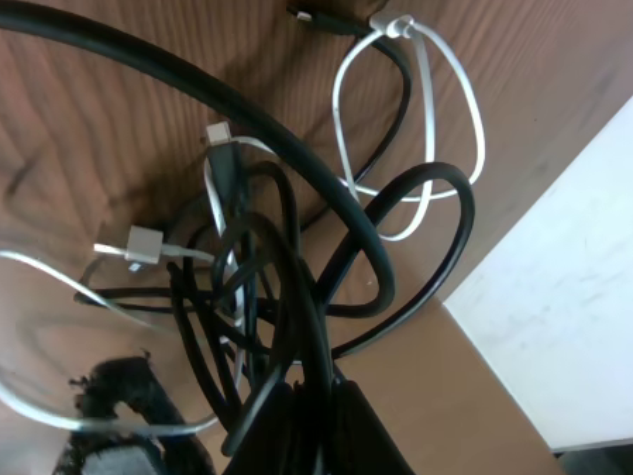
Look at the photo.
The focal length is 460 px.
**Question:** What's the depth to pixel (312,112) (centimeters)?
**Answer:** The distance from the camera to pixel (312,112) is 21.8 cm.

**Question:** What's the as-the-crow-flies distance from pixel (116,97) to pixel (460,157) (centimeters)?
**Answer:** Measured in 3D, the distance from pixel (116,97) to pixel (460,157) is 28.1 cm.

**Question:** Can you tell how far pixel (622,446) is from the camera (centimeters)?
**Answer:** The range from the camera to pixel (622,446) is 75.7 cm.

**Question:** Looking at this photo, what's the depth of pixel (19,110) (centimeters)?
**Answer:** From where the picture was taken, pixel (19,110) is about 14.0 cm away.

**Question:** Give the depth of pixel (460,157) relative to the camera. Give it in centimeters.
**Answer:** The distance from the camera to pixel (460,157) is 36.8 cm.

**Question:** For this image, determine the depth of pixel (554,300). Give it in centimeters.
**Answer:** The camera sees pixel (554,300) at a depth of 73.7 cm.

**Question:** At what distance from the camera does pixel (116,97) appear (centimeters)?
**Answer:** The distance between the lens and pixel (116,97) is 15.5 cm.

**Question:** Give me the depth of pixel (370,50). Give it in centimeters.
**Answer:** Pixel (370,50) lies at roughly 20.3 cm from the camera.

